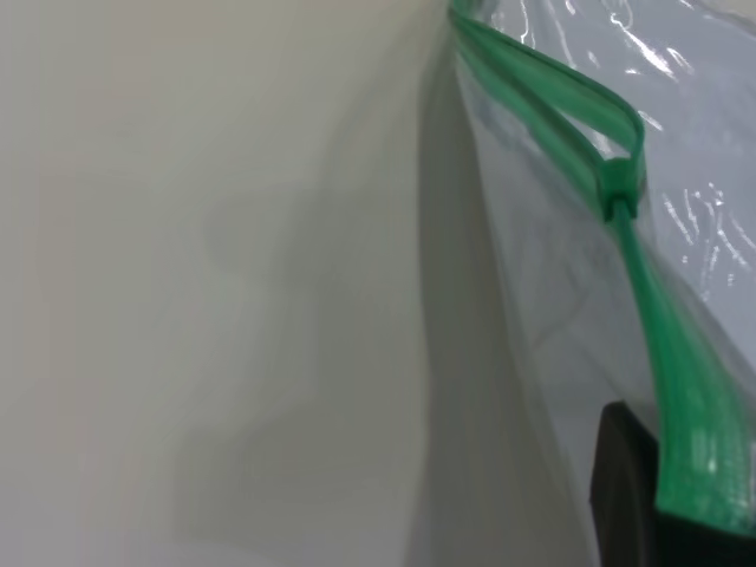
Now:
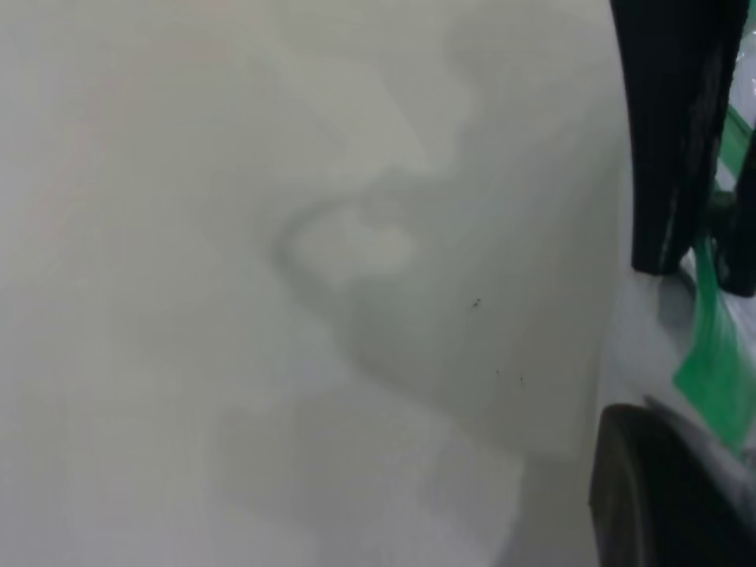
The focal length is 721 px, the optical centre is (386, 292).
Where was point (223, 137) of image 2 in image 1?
out of view
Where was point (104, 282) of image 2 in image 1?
out of view
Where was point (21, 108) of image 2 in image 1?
out of view
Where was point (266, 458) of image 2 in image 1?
[404, 65]
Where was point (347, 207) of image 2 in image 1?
out of view
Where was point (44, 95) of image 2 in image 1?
out of view
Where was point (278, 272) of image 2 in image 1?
out of view
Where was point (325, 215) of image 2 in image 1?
out of view
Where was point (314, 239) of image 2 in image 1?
out of view
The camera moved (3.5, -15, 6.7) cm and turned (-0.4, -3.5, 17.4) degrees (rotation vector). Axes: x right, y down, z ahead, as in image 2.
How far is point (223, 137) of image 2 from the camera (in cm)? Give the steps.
Same point in image 1: out of view, so can't triangulate
Depth ≈ 29.5 cm
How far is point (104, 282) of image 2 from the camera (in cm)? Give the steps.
Same point in image 1: out of view, so can't triangulate
Depth ≈ 26.7 cm
